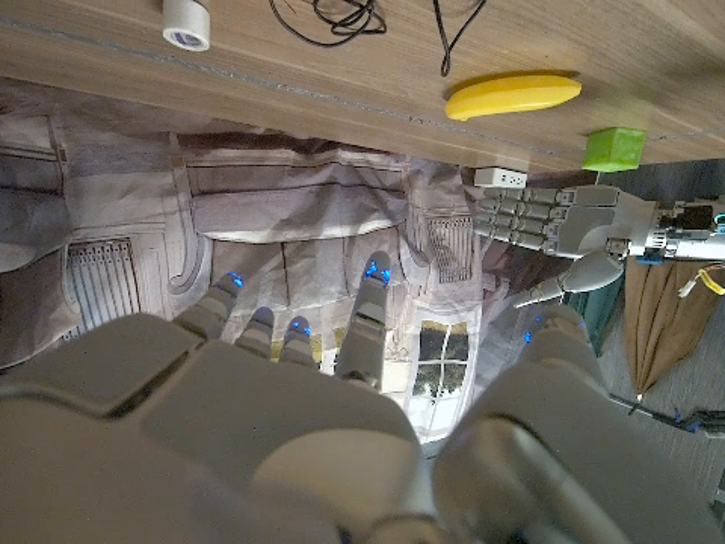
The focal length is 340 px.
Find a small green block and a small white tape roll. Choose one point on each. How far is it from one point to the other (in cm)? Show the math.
Small green block: at (620, 145), depth ≈ 54.9 cm
Small white tape roll: at (186, 23), depth ≈ 30.4 cm
Difference in the image plane ≈ 60.1 cm
Depth difference = 54.9 - 30.4 = 24.5 cm
Total distance = √(difference in the image plane² + depth difference²) = √(60.1² + 24.5²) = 64.9 cm
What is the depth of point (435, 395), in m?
1.096
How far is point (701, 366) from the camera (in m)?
1.592
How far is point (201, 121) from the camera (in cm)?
67.9
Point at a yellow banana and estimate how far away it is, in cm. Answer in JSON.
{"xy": [511, 97], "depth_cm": 39.4}
